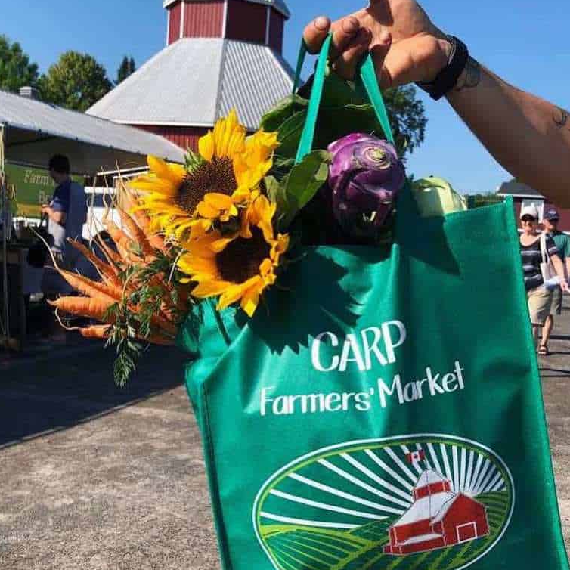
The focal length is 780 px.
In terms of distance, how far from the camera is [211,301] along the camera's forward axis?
1.18 metres

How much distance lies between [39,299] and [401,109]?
46.6 metres

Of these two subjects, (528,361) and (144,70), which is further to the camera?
(144,70)

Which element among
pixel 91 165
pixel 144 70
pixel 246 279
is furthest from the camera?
pixel 144 70

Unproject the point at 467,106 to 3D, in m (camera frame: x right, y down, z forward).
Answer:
(0.36, -0.35, 1.54)

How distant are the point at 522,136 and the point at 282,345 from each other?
0.76 m

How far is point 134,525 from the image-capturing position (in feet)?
12.3

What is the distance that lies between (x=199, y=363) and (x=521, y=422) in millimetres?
518

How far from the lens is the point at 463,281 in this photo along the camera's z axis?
1.18m

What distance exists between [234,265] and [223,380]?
0.17 metres

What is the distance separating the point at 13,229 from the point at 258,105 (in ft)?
78.3

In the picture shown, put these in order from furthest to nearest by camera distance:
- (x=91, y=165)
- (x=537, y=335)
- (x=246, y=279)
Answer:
1. (x=91, y=165)
2. (x=537, y=335)
3. (x=246, y=279)

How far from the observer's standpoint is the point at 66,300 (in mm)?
1479

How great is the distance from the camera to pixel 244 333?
1.14 meters

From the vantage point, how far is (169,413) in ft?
20.0

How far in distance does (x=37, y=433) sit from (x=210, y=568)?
99.2 inches

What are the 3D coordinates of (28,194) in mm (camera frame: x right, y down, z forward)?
(-5685, -1998, 17557)

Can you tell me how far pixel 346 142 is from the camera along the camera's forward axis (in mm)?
1119

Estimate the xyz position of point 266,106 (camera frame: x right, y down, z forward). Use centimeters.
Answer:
(-79, -767, 3384)

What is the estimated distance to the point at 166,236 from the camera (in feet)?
4.06

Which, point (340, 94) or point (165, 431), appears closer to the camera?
point (340, 94)

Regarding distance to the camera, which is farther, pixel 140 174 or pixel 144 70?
pixel 144 70

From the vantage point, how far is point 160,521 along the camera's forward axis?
382 centimetres
